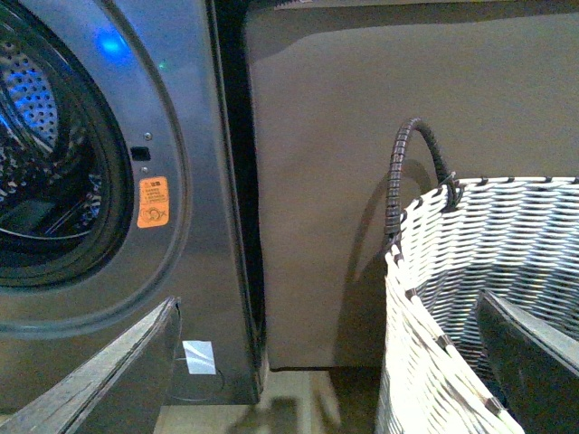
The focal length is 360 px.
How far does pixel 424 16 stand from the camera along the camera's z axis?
0.323 metres

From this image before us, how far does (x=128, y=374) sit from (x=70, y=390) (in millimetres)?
10

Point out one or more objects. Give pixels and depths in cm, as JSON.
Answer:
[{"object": "white basket", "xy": [424, 380], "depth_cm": 22.1}]

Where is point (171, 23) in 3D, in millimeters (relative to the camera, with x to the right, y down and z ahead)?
(-102, -171, 307)

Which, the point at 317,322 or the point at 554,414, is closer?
the point at 554,414

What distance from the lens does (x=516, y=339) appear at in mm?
82

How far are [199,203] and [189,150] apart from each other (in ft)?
0.203

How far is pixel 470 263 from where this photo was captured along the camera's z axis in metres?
0.450

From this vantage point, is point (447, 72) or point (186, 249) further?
point (186, 249)

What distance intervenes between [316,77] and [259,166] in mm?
114

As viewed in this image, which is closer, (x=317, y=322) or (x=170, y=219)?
(x=170, y=219)

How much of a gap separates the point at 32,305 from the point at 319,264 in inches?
15.56

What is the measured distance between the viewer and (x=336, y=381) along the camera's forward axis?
606 mm

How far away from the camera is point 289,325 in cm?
53.8

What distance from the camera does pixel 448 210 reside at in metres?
0.383

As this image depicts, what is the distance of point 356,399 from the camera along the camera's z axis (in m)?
0.589

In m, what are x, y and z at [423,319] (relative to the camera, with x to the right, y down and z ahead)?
(0.078, 0.057, 0.209)

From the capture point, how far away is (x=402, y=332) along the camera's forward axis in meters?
0.251
